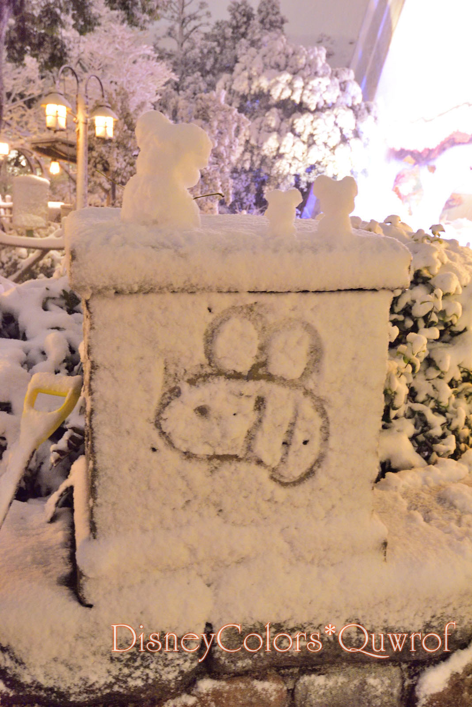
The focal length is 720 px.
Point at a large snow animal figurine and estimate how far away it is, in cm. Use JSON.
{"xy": [165, 172], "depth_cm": 152.7}
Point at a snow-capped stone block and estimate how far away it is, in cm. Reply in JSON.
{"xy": [229, 406], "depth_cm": 159.2}
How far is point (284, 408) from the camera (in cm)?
161.4
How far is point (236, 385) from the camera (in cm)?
158.9
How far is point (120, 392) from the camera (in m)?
1.533
